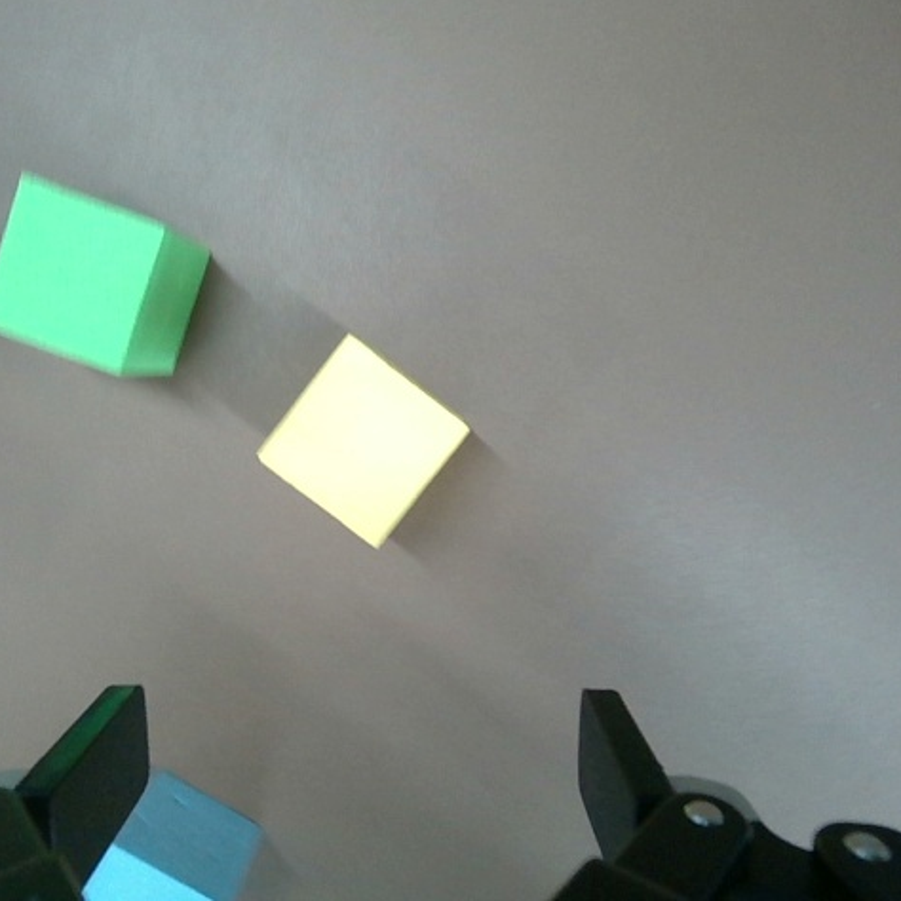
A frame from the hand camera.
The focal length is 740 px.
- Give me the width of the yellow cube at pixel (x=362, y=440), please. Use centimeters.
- I'd say 6.2 cm.
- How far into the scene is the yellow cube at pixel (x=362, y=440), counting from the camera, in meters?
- The camera is 0.294 m from the yellow cube at pixel (x=362, y=440).
